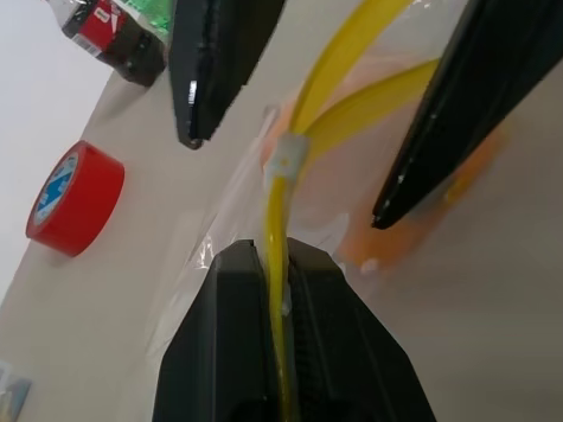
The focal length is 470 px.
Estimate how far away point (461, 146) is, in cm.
7.8
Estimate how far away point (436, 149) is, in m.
0.08
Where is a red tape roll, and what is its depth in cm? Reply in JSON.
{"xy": [76, 200], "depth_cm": 40.8}
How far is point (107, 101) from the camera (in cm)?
63.8
